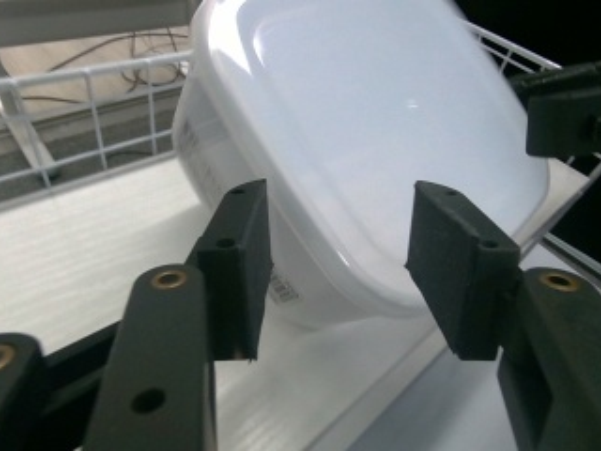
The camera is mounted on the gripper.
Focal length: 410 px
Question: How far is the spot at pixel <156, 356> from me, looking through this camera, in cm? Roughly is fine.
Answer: 6 centimeters

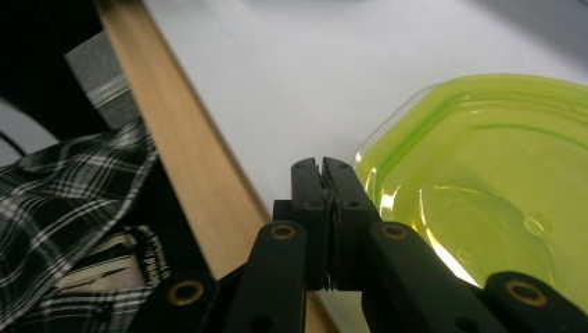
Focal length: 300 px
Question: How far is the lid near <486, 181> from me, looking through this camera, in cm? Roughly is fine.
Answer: 14 centimeters

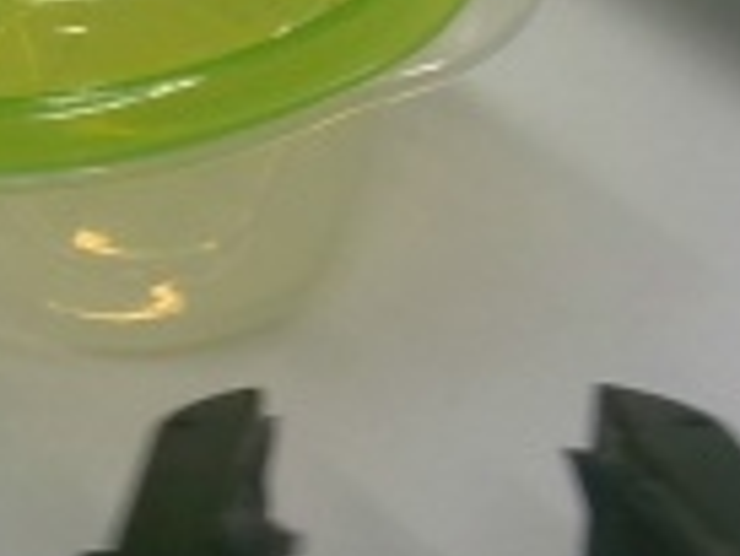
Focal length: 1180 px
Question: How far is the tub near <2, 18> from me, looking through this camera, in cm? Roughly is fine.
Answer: 18 centimeters

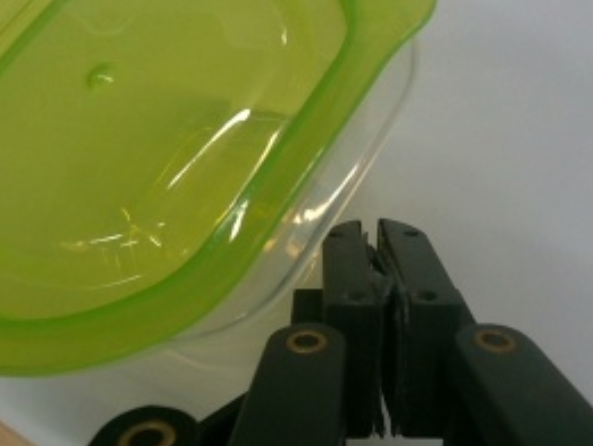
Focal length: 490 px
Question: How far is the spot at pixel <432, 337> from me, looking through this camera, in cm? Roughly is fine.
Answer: 7 centimeters

